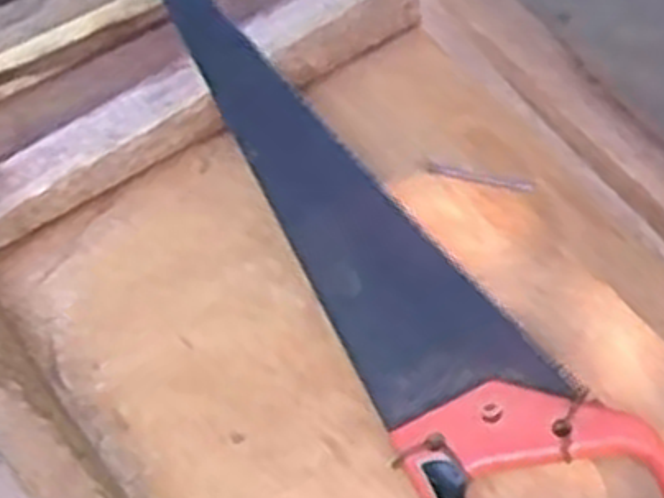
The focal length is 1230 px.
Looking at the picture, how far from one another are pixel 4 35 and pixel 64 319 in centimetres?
51.5

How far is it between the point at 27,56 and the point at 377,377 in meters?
0.625

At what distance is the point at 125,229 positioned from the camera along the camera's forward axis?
2.631 ft

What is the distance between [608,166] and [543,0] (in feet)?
1.900

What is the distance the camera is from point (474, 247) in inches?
29.13

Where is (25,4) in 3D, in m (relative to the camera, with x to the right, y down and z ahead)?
(-0.281, -0.226, 1.238)

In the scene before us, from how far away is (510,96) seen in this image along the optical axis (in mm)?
783

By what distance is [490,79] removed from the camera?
786 mm

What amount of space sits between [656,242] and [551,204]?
7.1cm

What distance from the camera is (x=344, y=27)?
2.691 ft

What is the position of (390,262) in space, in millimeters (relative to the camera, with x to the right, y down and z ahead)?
(36, 8, 739)

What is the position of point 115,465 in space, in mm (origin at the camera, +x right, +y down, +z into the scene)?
(-122, 125, 720)

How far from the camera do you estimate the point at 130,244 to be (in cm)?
79.3

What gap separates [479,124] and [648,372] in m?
0.212

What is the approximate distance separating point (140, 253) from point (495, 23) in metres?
0.263

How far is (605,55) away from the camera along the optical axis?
48.11 inches

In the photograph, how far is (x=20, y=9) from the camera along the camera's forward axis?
1237 millimetres

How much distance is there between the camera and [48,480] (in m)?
0.651
